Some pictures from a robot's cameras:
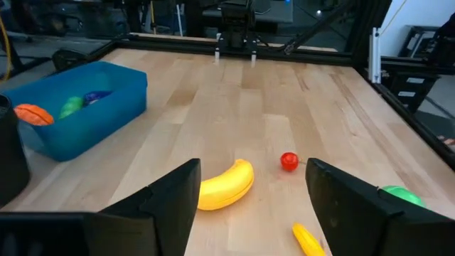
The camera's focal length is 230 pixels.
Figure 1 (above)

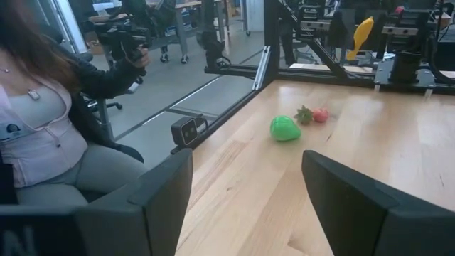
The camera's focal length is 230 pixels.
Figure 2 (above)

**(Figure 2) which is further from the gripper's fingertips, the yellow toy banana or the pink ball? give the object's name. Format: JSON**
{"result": "pink ball"}

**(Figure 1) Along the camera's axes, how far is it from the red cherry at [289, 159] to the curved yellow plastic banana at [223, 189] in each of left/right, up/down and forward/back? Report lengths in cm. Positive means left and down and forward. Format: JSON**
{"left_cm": 8.8, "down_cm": 2.6, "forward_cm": -5.8}

